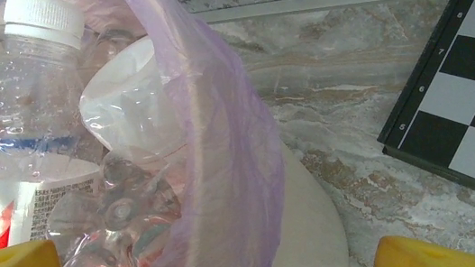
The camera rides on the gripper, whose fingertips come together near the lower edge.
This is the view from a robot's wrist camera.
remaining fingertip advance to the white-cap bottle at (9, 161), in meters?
0.047 m

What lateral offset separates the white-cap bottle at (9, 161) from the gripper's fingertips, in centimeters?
left by 8.0 cm

